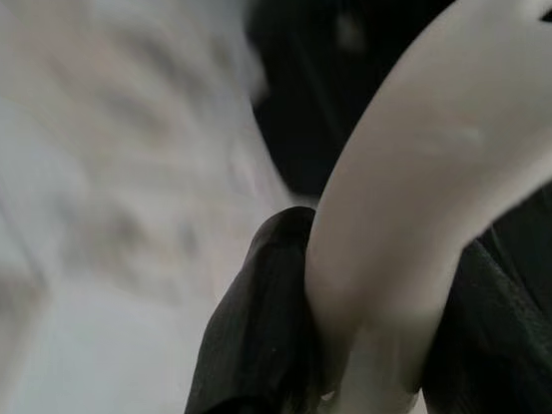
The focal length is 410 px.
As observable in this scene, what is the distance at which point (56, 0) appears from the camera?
0.840m

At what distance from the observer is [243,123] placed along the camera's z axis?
48.21 inches

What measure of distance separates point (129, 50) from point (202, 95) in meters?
0.240

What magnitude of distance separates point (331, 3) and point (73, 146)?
1.138 meters

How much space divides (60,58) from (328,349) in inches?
37.48

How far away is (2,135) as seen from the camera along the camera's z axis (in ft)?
2.627

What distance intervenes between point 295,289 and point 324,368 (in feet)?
0.060

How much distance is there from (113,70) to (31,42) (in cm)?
16.0

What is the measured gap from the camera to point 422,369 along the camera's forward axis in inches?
2.51

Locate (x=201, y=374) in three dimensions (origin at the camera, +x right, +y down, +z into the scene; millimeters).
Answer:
(-11, 24, 59)

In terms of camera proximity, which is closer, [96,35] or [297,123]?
[96,35]

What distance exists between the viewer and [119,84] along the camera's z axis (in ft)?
2.831

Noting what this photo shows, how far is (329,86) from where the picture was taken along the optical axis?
5.174 feet

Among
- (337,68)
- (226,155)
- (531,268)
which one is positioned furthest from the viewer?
(337,68)

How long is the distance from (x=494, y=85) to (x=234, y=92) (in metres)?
1.234

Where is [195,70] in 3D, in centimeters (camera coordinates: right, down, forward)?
(-21.7, -37.0, 109.6)

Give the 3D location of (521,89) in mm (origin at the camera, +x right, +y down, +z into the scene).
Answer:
(37, -18, 59)

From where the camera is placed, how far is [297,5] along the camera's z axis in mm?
1526

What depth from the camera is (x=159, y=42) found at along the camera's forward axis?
0.977 meters

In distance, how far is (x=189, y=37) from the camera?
1.143 m

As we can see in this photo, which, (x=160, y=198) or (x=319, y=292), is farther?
(x=160, y=198)

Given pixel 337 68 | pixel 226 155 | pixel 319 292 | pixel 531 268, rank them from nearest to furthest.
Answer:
1. pixel 319 292
2. pixel 226 155
3. pixel 531 268
4. pixel 337 68
